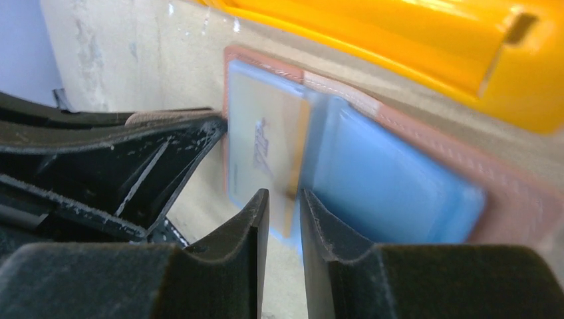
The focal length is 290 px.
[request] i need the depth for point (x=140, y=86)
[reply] 26.8 centimetres
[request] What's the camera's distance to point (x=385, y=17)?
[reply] 6.2 centimetres
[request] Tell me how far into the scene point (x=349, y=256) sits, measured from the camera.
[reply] 6.6 centimetres
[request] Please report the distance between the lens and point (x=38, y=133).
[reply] 12.7 centimetres
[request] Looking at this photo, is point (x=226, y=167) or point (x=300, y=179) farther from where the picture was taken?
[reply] point (x=226, y=167)
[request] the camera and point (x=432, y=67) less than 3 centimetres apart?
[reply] no
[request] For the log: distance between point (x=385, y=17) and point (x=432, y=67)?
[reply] 1.5 centimetres
